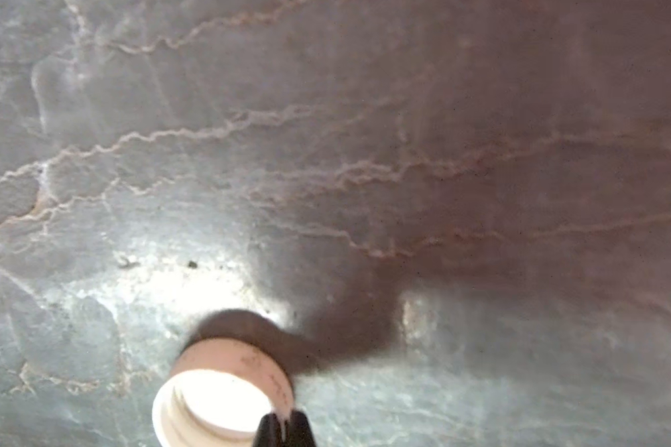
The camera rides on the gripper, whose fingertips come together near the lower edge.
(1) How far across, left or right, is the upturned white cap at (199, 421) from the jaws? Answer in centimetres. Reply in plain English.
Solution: The side offset from the fingertips to the upturned white cap at (199, 421) works out to 1.8 cm left.
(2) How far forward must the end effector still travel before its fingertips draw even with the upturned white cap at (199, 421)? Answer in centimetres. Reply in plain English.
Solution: Looking down the gripper's axis, the fingertips are behind the upturned white cap at (199, 421) by 1.3 cm.
